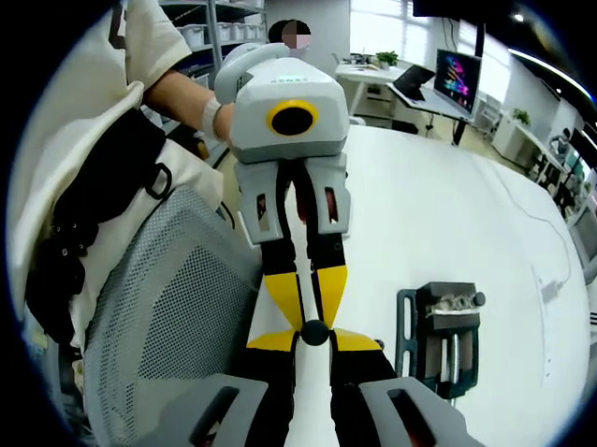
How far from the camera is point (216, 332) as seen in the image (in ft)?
0.687

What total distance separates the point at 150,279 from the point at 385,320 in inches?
10.80

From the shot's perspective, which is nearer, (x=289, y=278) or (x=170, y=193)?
(x=289, y=278)

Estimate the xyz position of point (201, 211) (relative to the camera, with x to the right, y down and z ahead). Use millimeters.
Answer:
(-110, -15, 207)

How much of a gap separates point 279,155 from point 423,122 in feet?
9.956

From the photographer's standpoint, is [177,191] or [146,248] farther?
[177,191]

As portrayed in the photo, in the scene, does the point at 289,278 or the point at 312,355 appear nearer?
the point at 289,278

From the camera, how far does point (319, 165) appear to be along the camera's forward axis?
0.137 metres

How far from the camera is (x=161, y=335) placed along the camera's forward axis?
0.495 ft

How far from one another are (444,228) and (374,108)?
322.6cm

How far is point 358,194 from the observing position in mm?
346

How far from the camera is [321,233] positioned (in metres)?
0.129

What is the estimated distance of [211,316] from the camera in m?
0.212

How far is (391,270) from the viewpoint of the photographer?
0.250 meters

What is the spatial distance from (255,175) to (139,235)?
0.136m

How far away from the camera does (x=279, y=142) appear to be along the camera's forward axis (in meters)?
0.113

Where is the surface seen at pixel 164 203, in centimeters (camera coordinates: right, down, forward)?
(-14.1, -2.3, 17.3)
